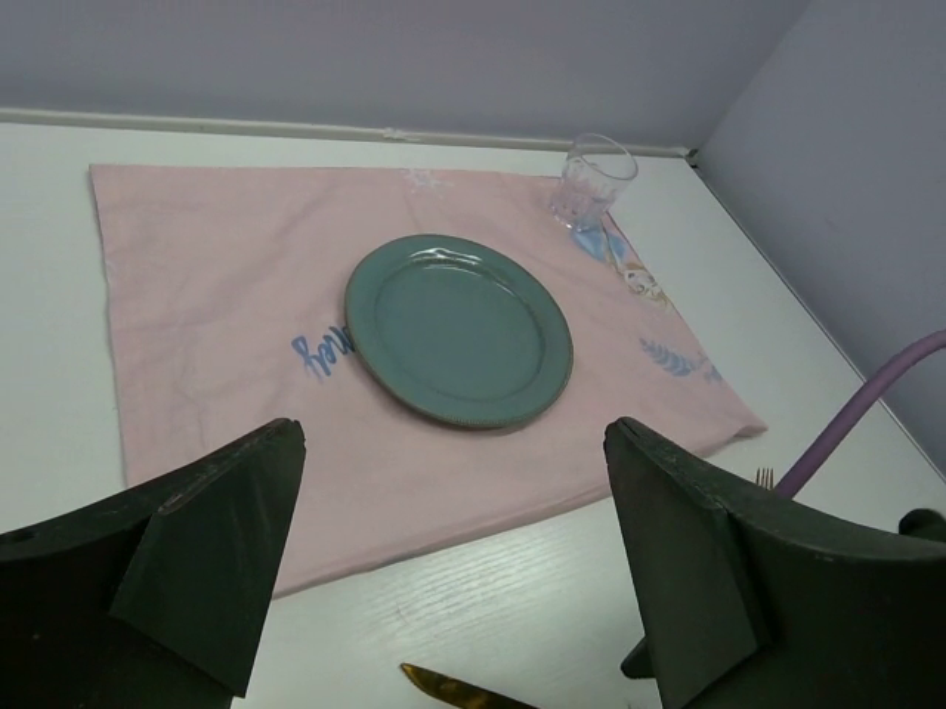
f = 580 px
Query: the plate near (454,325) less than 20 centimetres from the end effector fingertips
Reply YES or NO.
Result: NO
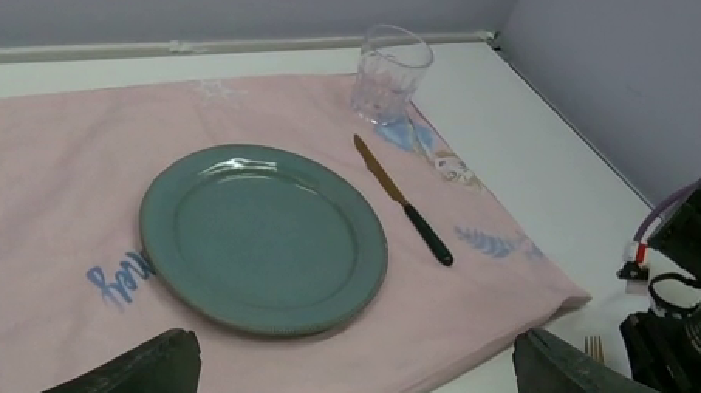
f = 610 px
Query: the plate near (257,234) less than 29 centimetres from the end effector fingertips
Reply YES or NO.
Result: NO
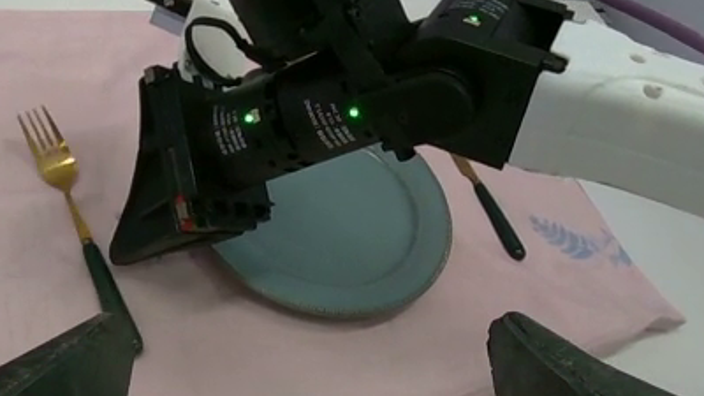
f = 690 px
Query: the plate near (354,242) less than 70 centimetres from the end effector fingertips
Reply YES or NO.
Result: YES
